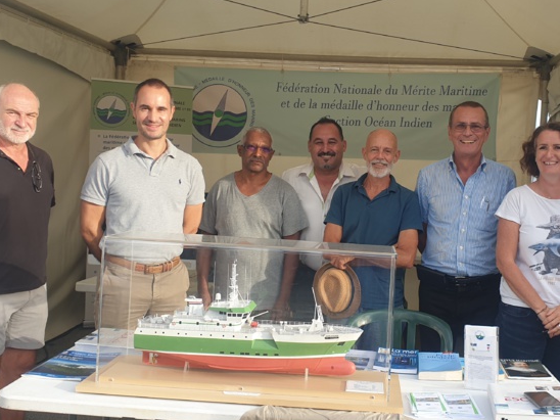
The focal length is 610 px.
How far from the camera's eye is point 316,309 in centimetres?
237

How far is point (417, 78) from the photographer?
6.65 m

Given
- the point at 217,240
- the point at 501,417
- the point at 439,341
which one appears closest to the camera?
the point at 501,417

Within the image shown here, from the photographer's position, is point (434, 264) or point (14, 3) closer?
point (434, 264)

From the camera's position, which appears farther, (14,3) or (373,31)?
(373,31)

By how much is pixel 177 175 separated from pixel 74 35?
11.2 feet

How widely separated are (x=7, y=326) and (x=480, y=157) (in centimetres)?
290

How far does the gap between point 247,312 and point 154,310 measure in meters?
0.36

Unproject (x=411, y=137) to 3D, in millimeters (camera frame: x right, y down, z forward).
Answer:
(1475, -816, 6798)

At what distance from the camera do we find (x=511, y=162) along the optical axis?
21.8 feet

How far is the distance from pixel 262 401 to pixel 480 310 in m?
1.85

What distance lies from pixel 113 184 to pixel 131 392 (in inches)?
49.6

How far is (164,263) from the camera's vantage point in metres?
2.45

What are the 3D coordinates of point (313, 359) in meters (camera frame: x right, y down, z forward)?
(0.13, 0.57, 2.33)

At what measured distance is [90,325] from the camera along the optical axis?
6826 mm

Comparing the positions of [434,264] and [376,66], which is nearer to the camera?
[434,264]

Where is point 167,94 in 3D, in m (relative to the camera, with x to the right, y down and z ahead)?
(-0.59, -0.61, 3.33)

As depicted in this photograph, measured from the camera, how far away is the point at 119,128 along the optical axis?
6.70 meters

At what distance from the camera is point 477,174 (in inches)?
143

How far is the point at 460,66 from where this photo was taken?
257 inches

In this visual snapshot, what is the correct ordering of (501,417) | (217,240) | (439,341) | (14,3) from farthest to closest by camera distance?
1. (14,3)
2. (439,341)
3. (217,240)
4. (501,417)

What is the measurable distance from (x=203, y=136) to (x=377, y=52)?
2170 millimetres

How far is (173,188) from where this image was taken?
329 centimetres
